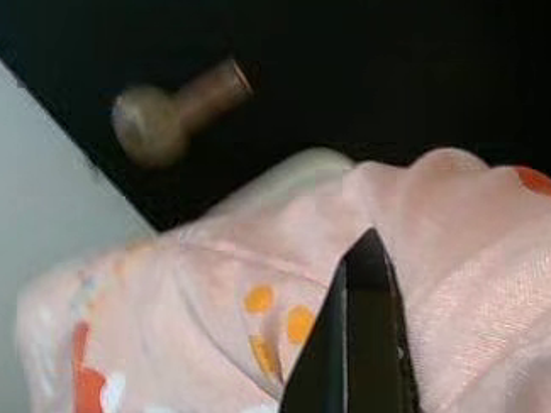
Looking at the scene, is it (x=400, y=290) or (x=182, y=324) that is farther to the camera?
(x=182, y=324)

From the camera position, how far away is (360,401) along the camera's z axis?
0.08 metres

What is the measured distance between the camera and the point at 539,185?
0.12 m

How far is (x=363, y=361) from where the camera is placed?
0.265ft

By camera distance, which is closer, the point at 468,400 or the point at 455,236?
the point at 468,400

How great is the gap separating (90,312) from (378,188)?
9.0 cm

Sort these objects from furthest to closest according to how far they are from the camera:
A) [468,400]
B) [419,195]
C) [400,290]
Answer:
1. [419,195]
2. [400,290]
3. [468,400]

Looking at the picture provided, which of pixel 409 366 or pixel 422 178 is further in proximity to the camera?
pixel 422 178

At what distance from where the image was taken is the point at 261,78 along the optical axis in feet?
2.28

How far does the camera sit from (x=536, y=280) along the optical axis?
0.243 feet

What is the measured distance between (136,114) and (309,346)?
62.3 centimetres

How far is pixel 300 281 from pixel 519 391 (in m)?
0.07

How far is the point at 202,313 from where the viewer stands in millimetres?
149

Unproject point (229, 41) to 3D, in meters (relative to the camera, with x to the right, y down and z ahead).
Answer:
(-0.045, -0.164, 0.677)

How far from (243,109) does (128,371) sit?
55.4 cm

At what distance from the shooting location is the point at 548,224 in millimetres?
80

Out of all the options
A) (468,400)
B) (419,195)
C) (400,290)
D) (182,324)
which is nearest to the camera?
(468,400)

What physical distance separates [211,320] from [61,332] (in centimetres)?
7.9

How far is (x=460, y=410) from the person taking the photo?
0.228ft

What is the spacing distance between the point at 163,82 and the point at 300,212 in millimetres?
560

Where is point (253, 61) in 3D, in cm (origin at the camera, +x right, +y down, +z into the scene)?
(-2.2, -14.6, 68.8)

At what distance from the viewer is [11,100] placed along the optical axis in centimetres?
75.4

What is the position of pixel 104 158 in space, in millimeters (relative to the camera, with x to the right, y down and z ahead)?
(-169, -50, 701)
